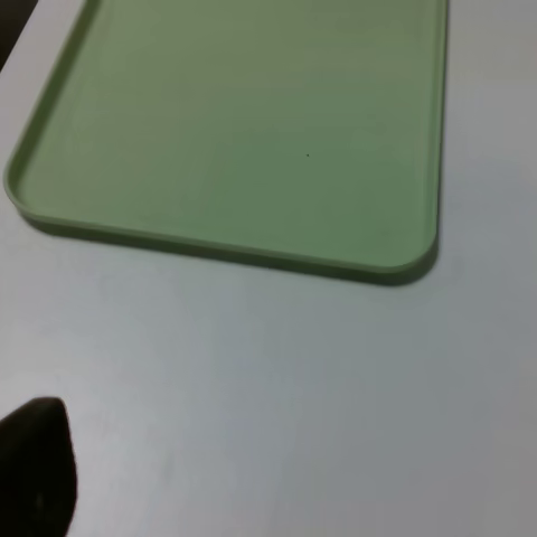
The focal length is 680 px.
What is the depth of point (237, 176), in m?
0.422
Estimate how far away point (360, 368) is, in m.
0.366
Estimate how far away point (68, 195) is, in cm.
40.6
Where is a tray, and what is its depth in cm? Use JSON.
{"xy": [237, 123], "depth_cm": 44.5}
